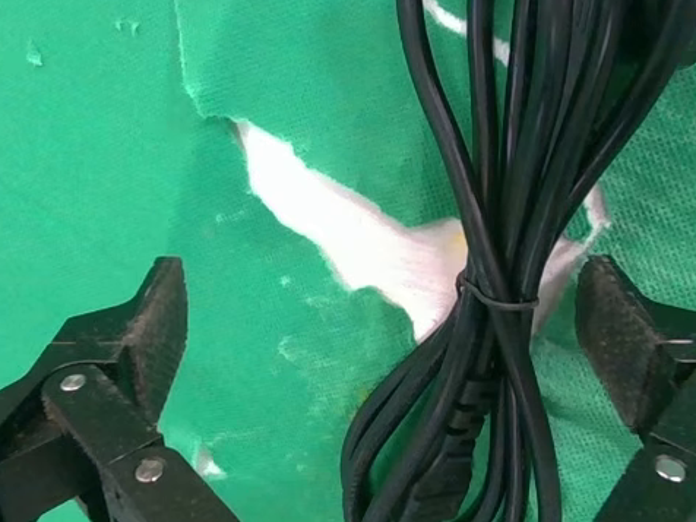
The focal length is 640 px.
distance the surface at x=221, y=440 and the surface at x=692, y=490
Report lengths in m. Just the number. 0.175
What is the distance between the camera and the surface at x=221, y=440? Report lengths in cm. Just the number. 22.9
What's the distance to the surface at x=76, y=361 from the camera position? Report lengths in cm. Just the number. 11.5
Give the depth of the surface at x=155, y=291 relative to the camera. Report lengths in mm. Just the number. 142
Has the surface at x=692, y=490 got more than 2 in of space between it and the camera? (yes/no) Yes
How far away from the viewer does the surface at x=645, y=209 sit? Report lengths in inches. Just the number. 6.2
